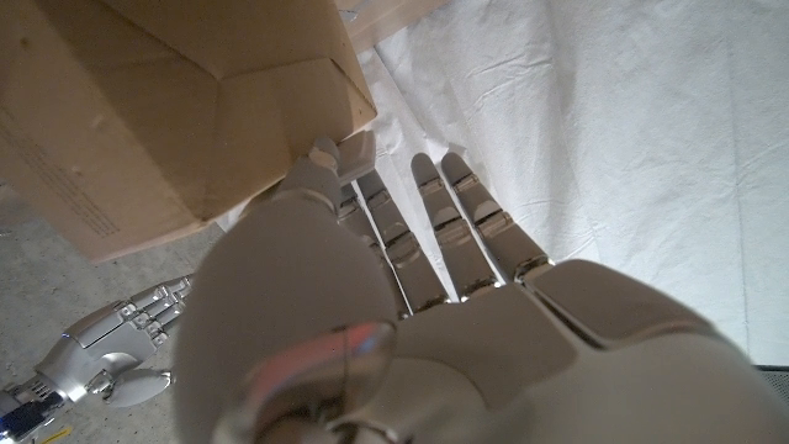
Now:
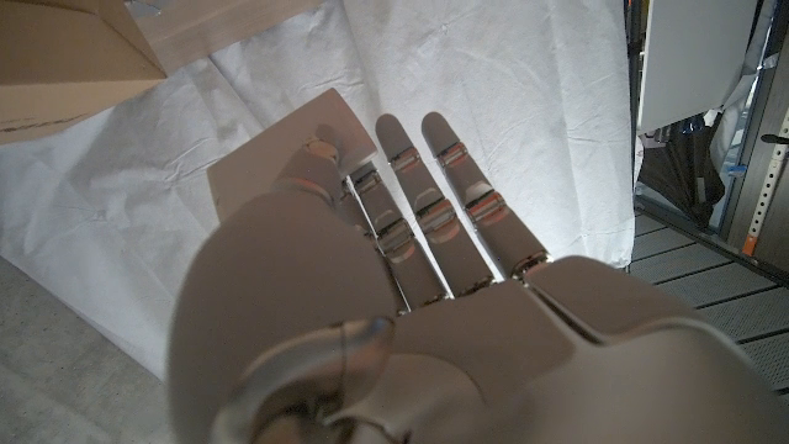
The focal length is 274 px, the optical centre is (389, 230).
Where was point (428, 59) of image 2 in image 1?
[671, 20]
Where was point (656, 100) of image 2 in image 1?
out of view
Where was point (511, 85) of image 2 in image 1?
out of view
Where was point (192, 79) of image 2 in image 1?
hidden
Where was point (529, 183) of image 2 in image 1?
out of view
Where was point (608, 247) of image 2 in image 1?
out of view
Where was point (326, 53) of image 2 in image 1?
[506, 27]
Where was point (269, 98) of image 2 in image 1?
[429, 88]
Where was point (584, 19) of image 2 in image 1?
out of view
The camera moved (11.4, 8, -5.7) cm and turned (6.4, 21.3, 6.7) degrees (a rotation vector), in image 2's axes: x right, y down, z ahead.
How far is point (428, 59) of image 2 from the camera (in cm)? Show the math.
Same point in image 1: (671, 20)
Lens distortion: small, but non-square pixels can throw off triangulation
Depth ~ 60.2 cm
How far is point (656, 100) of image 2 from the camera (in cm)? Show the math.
Same point in image 1: out of view, so can't triangulate
Depth ~ 149.6 cm
